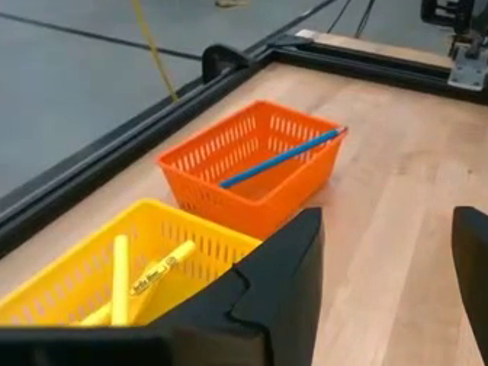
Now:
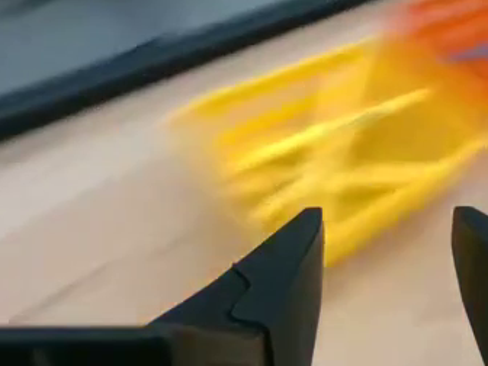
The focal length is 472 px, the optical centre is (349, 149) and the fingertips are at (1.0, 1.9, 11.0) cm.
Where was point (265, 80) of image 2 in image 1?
[40, 277]
